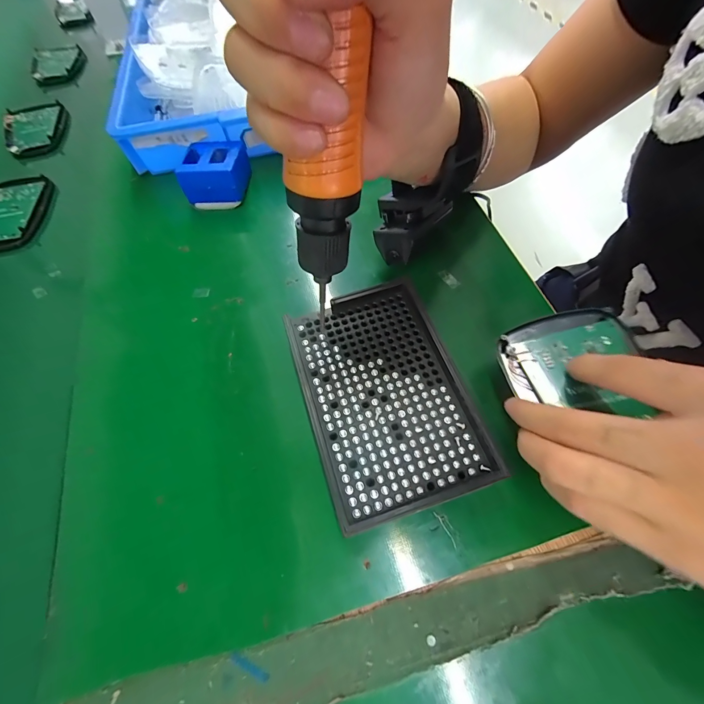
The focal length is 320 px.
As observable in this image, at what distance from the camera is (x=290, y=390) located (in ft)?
0.718

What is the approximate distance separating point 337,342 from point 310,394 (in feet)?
0.129

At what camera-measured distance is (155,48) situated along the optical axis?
0.354 metres

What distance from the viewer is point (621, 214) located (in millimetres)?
1207

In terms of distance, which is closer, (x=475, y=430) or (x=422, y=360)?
(x=475, y=430)

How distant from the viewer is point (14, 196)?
31.2 centimetres

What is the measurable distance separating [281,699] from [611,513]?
0.164 metres

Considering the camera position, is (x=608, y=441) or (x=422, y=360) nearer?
(x=608, y=441)

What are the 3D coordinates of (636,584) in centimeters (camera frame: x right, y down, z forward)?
(13.8, 11.3, 15.8)

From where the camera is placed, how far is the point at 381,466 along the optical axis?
0.178m

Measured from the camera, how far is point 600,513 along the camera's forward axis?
0.404 feet

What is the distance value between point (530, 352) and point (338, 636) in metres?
0.179

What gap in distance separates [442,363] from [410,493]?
80mm

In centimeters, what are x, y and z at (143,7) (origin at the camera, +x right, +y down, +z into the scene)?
(-25.5, -42.2, 39.5)

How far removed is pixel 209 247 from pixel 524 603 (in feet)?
1.043

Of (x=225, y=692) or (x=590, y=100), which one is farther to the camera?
(x=590, y=100)

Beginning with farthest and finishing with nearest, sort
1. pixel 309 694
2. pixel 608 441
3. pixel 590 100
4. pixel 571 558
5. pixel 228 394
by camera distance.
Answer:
pixel 590 100 → pixel 228 394 → pixel 571 558 → pixel 309 694 → pixel 608 441

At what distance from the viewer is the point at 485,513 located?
0.603 feet

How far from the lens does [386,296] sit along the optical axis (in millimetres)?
229

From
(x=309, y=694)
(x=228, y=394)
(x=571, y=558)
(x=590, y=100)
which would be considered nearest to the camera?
(x=309, y=694)

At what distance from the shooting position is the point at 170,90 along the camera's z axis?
327 mm

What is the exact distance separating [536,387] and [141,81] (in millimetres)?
470

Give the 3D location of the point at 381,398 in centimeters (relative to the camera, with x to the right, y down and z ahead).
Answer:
(1.8, 2.8, 19.6)
